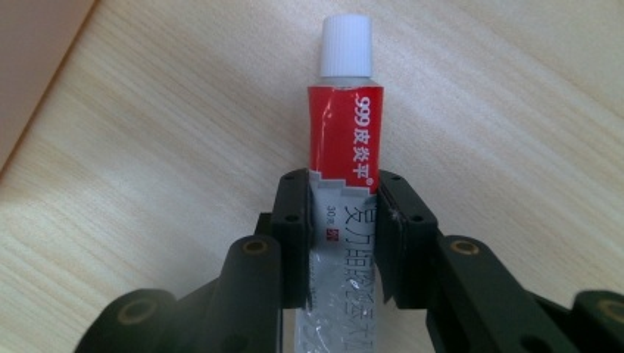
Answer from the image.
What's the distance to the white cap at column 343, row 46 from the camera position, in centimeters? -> Looks like 7.3cm.
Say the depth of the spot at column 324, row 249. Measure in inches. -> I'd say 3.2in.
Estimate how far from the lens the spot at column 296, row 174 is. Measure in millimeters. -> I'd say 107mm.
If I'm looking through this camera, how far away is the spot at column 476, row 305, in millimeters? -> It's roughly 53mm from the lens.
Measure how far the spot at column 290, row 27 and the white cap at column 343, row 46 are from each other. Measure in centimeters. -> That's roughly 3.2cm.
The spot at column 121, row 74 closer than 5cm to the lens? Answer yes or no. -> No
